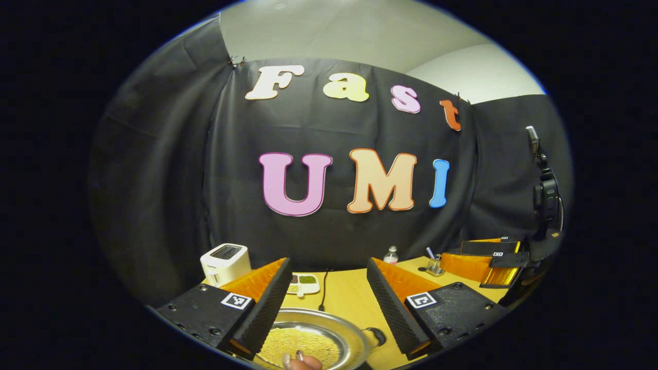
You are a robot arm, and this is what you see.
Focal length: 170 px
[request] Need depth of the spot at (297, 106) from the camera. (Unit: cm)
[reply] 67.7cm.
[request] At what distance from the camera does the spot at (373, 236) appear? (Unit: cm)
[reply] 70.7cm.
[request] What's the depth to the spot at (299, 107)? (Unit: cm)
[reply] 67.7cm.
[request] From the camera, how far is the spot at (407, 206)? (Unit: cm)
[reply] 71.1cm.
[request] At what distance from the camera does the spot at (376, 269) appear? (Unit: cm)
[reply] 11.4cm.
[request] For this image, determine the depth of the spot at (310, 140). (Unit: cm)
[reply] 68.2cm.
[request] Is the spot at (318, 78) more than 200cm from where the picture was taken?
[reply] Nope.
